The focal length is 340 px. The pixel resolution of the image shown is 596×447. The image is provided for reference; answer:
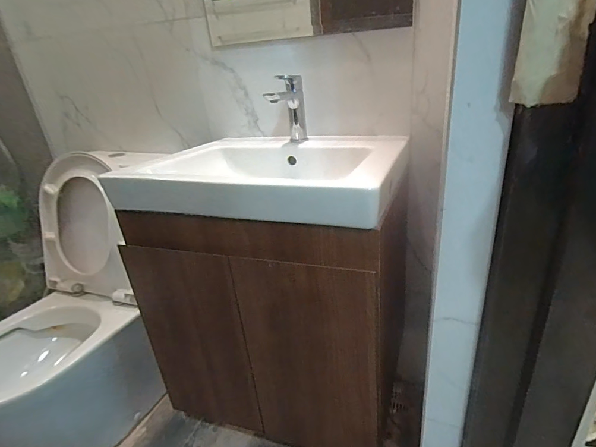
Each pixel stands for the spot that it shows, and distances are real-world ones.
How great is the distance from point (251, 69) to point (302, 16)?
1284 millimetres

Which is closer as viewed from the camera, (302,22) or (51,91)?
(51,91)

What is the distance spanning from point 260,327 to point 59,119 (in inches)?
44.77

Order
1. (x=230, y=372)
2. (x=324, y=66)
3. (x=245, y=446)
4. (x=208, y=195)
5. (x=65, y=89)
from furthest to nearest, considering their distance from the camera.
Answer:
(x=65, y=89) → (x=245, y=446) → (x=324, y=66) → (x=230, y=372) → (x=208, y=195)

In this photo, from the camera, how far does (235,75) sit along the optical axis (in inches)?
38.04

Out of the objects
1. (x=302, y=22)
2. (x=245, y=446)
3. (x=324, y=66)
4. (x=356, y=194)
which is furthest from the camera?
(x=302, y=22)

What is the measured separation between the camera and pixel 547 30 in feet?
0.740

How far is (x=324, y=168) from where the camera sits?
0.822 m

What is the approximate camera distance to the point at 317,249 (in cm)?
56.8

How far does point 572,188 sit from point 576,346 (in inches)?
6.24

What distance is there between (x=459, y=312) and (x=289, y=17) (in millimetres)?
2052

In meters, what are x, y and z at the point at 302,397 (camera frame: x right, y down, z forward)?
(0.013, 0.366, 0.711)

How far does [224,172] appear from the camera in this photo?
900 mm

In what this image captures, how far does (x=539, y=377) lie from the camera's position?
323 mm

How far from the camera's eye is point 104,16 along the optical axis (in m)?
1.030

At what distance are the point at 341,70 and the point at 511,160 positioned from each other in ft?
2.177

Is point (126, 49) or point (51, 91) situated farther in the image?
point (51, 91)

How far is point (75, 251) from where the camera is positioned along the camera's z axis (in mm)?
1156

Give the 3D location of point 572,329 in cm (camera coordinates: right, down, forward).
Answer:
(26.2, 10.1, 29.6)

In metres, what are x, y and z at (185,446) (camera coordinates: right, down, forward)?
(-0.324, 0.656, 1.029)

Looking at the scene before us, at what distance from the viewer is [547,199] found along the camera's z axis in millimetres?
273

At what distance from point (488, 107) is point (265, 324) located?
1.766 feet

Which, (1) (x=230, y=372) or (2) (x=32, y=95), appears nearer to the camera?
(1) (x=230, y=372)
